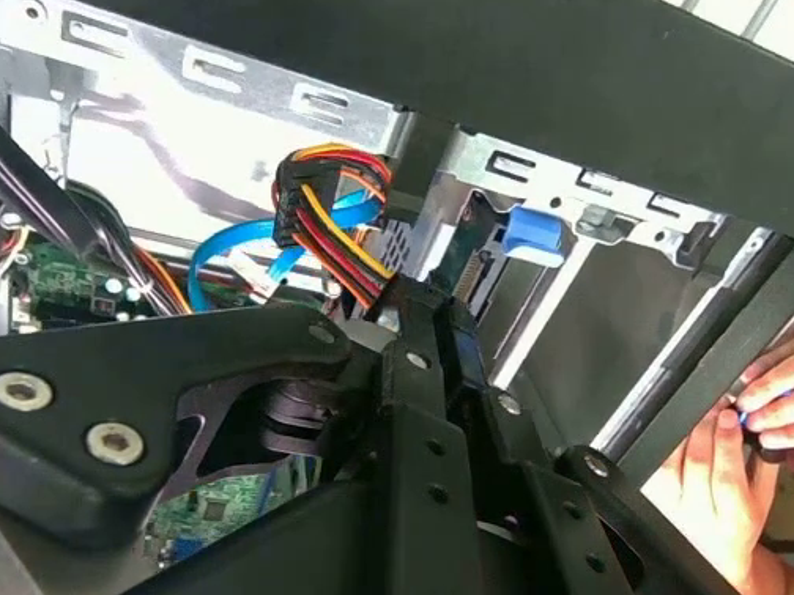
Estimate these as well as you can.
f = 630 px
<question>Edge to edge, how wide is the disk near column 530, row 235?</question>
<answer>0.5 in wide.</answer>
